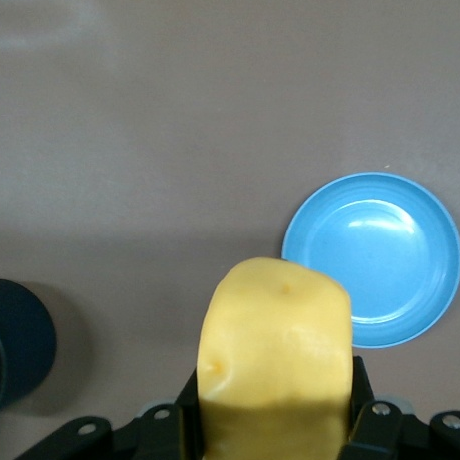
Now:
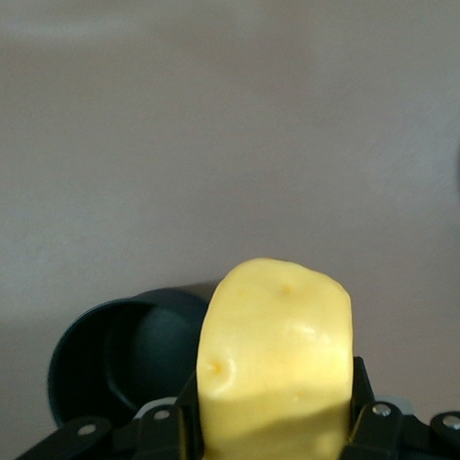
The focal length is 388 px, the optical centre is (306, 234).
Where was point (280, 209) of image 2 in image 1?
[116, 237]
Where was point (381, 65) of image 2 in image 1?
[230, 130]
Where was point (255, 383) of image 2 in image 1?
moved
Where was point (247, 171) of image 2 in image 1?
[95, 196]
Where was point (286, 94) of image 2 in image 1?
[143, 136]
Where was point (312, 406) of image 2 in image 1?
moved
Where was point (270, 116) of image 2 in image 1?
[125, 153]
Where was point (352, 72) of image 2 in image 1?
[204, 131]
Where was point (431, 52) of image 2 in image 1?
[278, 129]
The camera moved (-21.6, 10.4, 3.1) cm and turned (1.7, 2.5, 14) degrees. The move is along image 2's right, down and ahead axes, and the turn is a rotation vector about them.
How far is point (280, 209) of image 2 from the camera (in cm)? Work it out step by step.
Same point in image 1: (116, 237)
Lens distortion: small
With the camera's turn undone = (116, 237) rotated by (-1.7, -2.5, -14) degrees = (102, 298)
Disparity in x = 102 − 280 = -178 px
Pixels from centre = 102 − 306 = -204 px
Depth = (focal length × move right − pixels from centre × move ahead) / disparity = (388 × (-21.6) − (-204) × 3.1) / (-178) = (-8380.8 − (-632.4)) / (-178) = -7748.4 / (-178) = 43.5 cm
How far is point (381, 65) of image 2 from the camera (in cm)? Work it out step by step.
Same point in image 1: (230, 130)
Lens distortion: small
With the camera's turn undone = (230, 130) rotated by (-1.7, -2.5, -14) degrees = (191, 165)
Disparity in x = 191 − 381 = -190 px
Pixels from centre = 191 − 306 = -115 px
Depth = (focal length × move right − pixels from centre × move ahead) / disparity = (388 × (-21.6) − (-115) × 3.1) / (-190) = (-8380.8 − (-356.5)) / (-190) = -8024.3 / (-190) = 42.2 cm
